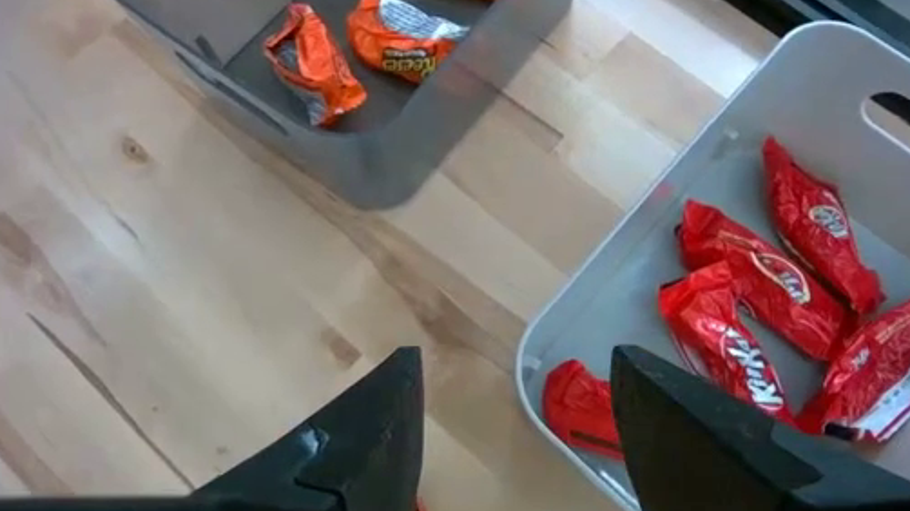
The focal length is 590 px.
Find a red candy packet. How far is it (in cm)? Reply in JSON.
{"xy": [579, 410], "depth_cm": 23.3}
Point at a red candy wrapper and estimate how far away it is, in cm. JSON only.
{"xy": [809, 211], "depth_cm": 26.0}
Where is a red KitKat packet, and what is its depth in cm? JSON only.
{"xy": [793, 305], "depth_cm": 24.8}
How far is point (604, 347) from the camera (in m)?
0.26
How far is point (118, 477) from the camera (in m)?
0.24
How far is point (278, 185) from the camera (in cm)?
28.3
